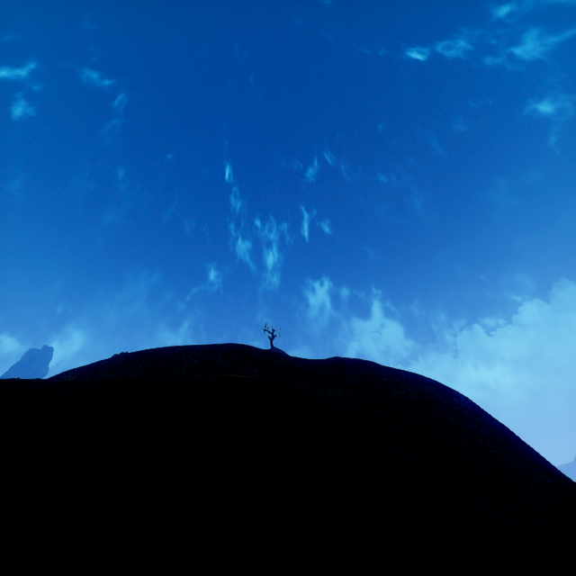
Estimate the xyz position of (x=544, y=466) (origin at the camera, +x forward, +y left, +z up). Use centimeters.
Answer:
(398, -354, -247)

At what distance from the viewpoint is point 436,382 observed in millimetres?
5637

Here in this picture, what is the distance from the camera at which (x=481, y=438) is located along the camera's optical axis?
4059 mm

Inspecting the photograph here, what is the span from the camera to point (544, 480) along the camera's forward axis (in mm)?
3643

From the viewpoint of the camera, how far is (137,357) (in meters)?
6.80

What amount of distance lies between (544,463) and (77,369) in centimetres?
922

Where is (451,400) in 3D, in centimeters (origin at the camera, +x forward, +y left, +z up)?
(492, -279, -191)

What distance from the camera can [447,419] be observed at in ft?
14.1

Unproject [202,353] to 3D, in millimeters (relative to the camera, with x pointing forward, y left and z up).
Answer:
(7367, 2176, -1669)

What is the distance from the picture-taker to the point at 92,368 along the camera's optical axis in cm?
660

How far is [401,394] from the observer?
4980mm

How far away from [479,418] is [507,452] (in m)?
0.64

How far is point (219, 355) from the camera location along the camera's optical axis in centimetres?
722

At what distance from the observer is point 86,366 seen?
690 cm
